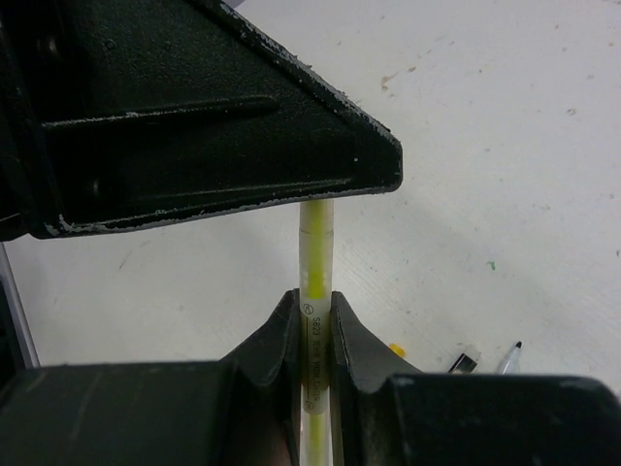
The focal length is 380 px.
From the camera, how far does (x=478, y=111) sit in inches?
14.58

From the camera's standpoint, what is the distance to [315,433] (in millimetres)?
127

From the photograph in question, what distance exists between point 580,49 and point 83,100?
452 mm

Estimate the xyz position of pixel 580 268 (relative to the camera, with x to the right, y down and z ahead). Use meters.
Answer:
(0.198, 0.022, 0.285)

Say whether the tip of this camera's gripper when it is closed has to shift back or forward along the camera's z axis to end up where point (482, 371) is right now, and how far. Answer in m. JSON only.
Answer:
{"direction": "forward", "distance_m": 0.123}

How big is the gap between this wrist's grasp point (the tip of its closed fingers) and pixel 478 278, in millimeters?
199

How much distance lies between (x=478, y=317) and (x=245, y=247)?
216mm

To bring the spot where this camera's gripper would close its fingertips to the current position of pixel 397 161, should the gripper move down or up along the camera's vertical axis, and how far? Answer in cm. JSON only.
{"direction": "up", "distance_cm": 3.7}

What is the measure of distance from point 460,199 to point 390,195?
61mm

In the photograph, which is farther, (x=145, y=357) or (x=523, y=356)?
(x=145, y=357)

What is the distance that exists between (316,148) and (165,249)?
343 mm

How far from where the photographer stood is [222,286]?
0.357 m

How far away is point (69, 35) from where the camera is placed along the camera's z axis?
3.12 inches

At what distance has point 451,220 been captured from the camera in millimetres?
328

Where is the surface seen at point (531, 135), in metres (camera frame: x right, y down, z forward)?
(0.194, -0.094, 0.345)

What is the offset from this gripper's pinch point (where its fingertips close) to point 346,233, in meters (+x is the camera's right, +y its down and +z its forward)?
(0.027, -0.023, 0.199)

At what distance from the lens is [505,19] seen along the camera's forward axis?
0.415 m

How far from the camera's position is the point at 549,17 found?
1.314 feet

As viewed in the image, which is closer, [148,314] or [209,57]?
[209,57]

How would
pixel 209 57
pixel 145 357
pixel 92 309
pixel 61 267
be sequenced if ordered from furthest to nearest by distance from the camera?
1. pixel 61 267
2. pixel 92 309
3. pixel 145 357
4. pixel 209 57

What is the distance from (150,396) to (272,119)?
69mm

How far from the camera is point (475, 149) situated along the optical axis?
1.156 ft

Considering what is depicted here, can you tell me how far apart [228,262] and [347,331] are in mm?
282

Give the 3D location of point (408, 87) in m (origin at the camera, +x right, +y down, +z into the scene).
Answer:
(0.096, -0.162, 0.407)

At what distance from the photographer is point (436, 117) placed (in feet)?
1.247

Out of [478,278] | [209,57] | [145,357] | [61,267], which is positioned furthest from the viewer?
[61,267]
